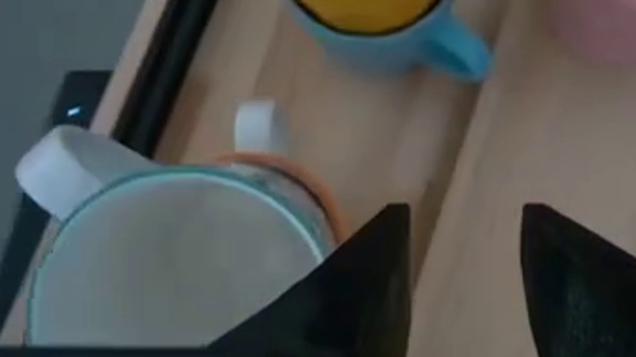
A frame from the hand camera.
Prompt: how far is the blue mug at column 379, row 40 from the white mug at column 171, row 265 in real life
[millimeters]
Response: Estimated: 138 mm.

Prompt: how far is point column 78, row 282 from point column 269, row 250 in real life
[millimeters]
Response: Estimated: 56 mm.

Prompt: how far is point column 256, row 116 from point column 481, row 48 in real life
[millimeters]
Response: Estimated: 108 mm.

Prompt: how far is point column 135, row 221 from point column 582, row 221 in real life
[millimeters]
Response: Estimated: 212 mm.

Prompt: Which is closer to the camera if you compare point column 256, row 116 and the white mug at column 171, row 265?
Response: The white mug at column 171, row 265 is closer to the camera.

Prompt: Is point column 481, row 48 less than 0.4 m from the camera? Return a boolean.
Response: True

